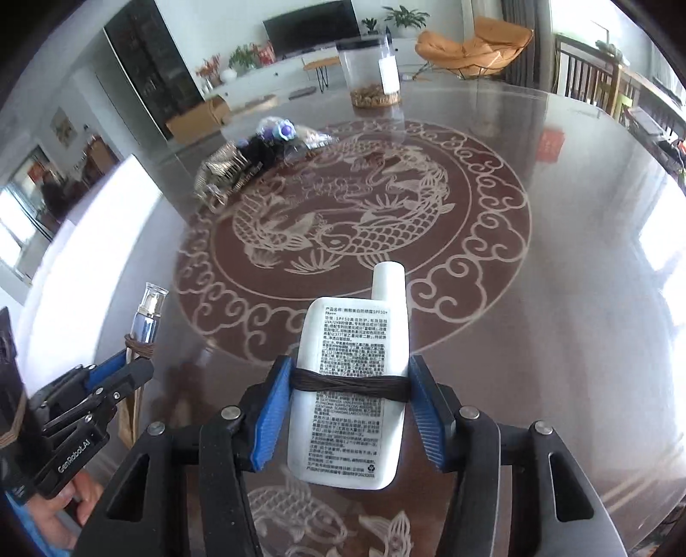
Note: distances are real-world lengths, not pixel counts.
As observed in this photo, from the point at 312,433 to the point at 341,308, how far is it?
2.29 inches

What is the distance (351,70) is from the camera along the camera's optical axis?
29.5cm

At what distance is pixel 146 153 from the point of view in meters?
2.581

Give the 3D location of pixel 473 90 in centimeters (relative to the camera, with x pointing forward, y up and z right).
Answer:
(33.2, 36.8, 22.8)

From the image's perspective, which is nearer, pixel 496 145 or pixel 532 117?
pixel 496 145

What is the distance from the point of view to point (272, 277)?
0.197 meters

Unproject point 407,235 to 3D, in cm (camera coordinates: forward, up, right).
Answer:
(19.0, 4.3, 4.4)

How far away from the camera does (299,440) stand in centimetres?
9.9

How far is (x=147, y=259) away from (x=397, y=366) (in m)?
0.325

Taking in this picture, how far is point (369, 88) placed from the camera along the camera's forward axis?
31.2cm

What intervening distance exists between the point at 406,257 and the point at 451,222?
50 mm

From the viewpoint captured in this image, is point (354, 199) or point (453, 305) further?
point (354, 199)

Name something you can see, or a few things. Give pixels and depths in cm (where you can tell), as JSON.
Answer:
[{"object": "white sunscreen bottle", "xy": [347, 435], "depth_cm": 9.8}, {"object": "patterned glass counter", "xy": [557, 300]}]

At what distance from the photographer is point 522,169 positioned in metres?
0.206

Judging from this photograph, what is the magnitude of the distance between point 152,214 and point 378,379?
0.433m

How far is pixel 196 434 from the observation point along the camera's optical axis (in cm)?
6.8

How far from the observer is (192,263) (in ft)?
0.761

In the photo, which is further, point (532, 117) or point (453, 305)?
point (532, 117)
